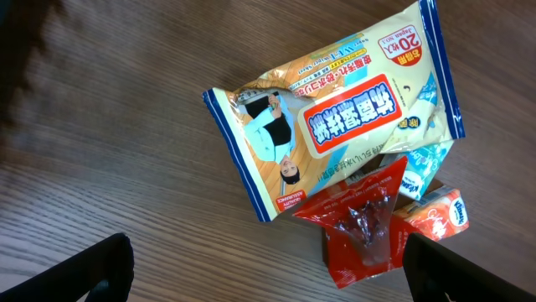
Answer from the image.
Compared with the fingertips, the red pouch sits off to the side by 8.7 cm right.
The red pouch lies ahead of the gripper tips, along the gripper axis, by 11.8 cm.
